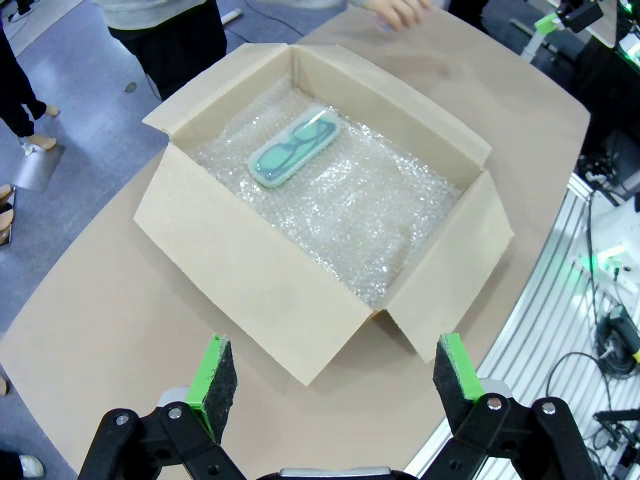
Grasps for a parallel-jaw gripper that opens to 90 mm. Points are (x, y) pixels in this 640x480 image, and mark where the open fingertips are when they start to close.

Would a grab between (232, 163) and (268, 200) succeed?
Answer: No

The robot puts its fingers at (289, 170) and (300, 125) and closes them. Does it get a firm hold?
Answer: No

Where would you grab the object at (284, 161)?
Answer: [[275, 131], [316, 164]]

